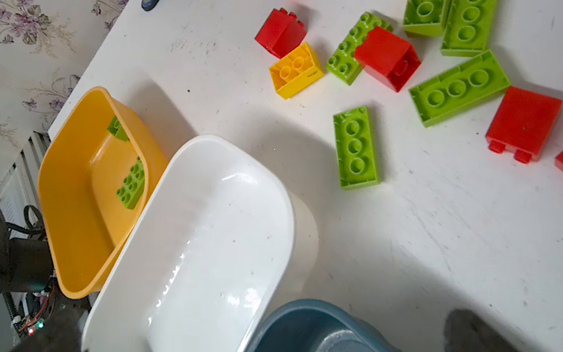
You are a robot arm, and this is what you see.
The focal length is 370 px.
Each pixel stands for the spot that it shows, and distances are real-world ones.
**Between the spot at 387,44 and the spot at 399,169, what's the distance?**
9.6 centimetres

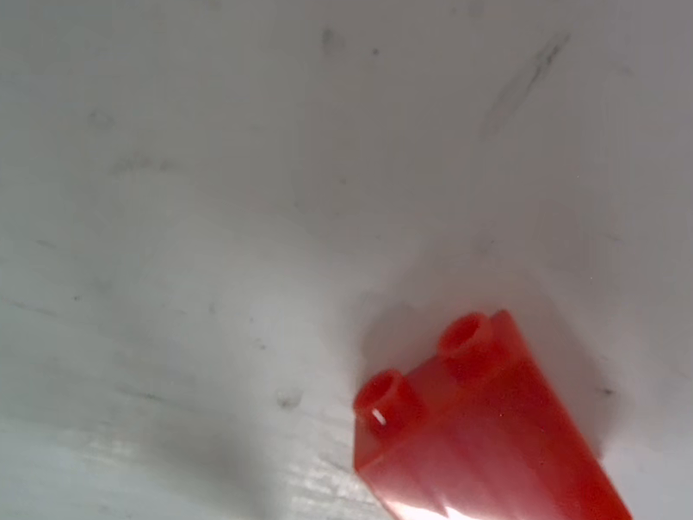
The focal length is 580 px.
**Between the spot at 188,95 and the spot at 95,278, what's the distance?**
3.0 centimetres

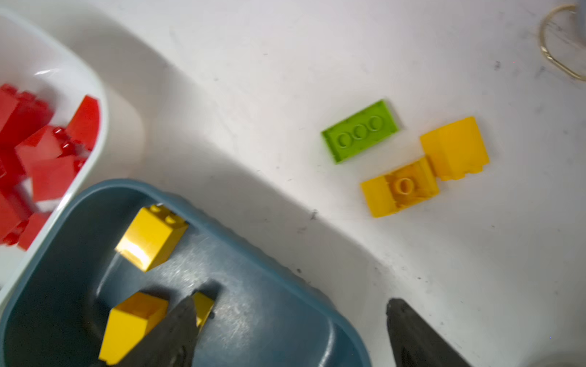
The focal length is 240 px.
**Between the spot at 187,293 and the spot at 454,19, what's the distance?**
35.4 centimetres

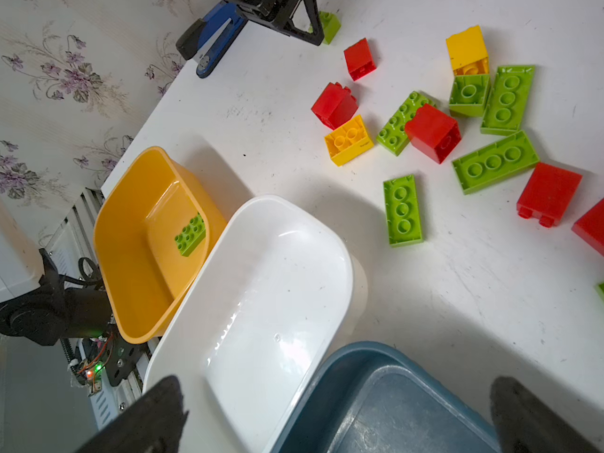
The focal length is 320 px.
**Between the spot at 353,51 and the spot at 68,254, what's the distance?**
63.7 centimetres

